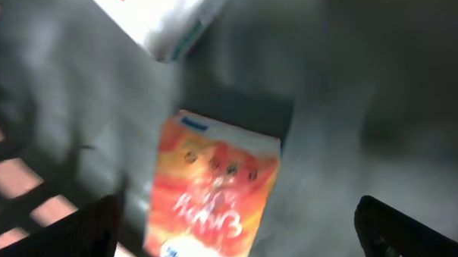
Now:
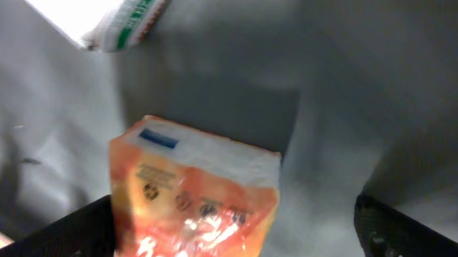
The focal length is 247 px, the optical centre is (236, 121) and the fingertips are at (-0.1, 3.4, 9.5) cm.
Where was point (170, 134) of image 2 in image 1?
[201, 124]
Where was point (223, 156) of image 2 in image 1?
[240, 136]
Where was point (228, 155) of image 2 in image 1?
[244, 136]
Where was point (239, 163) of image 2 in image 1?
[252, 141]
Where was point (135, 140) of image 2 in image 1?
[179, 123]
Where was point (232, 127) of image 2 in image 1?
[245, 123]
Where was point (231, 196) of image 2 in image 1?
[247, 161]
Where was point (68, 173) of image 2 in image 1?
[117, 158]
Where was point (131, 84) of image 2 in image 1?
[174, 89]
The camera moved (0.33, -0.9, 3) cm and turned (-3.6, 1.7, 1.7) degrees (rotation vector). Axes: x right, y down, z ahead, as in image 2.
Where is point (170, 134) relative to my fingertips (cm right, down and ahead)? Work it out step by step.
In image 1: (201, 124)
Lens distortion: small
Corrected for the turn = (201, 124) rotated by (3.6, -1.7, -1.7) degrees = (193, 110)
Shift in y = 110 - 134 = -24 px
Pixels from centre = 110 - 121 = -11 px
Depth = (focal length * move down - pixels from centre * move ahead) / shift = (247 * (-0.9) - (-11) * 3) / (-24) = (-222.3 - (-33)) / (-24) = -189.3 / (-24) = 7.9 cm
Right of the camera = (x - centre x) * depth / focal length = (170 - 236) * 7.9 / 247 = -2.1 cm
Down from the camera = (y - centre y) * depth / focal length = (134 - 121) * 7.9 / 247 = 0.4 cm
Offset = (right, down, depth) - fingertips = (-2.1, 0.4, 7.9) - (-0.1, 3.4, 9.5) = (-2.0, -3.0, -1.6) cm
Between the fingers? no
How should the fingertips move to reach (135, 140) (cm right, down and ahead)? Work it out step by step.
In image 1: (179, 123)
Lens distortion: small
Corrected for the turn = (179, 123) rotated by (3.6, -1.7, -1.7) degrees = (171, 109)
Shift in x = 171 - 135 = 36 px
Pixels from centre = 171 - 236 = -65 px
Depth = (focal length * move right - pixels from centre * move ahead) / shift = (247 * 0.33 - (-65) * 3) / 36 = (81.51 - (-195)) / 36 = 276.51 / 36 = 7.7 cm
Right of the camera = (x - centre x) * depth / focal length = (135 - 236) * 7.7 / 247 = -3.1 cm
Down from the camera = (y - centre y) * depth / focal length = (140 - 121) * 7.7 / 247 = 0.6 cm
Offset = (right, down, depth) - fingertips = (-3.1, 0.6, 7.7) - (-0.1, 3.4, 9.5) = (-3.0, -2.8, -1.8) cm
Between the fingers? no
